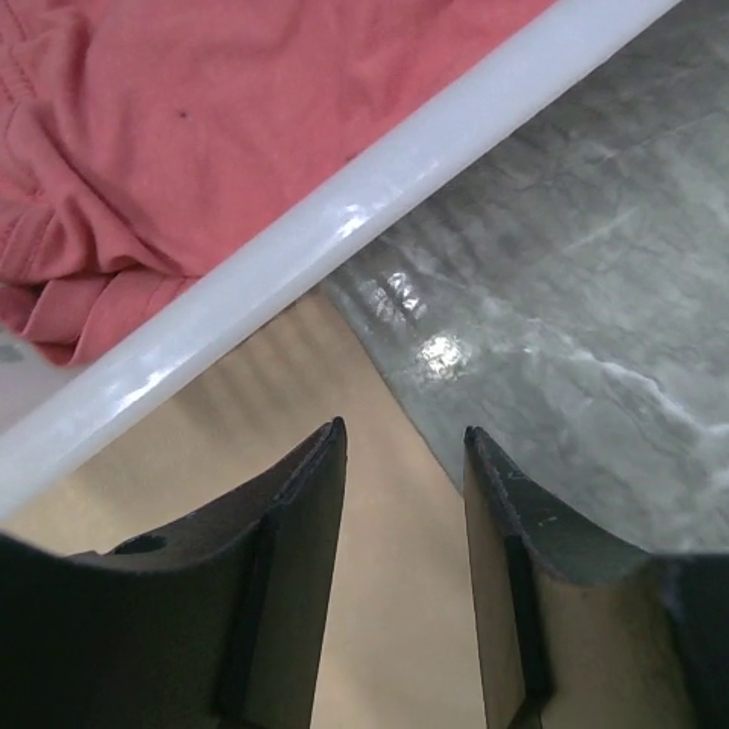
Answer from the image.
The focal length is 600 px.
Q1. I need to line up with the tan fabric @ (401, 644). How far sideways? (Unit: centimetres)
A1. 0.3 left

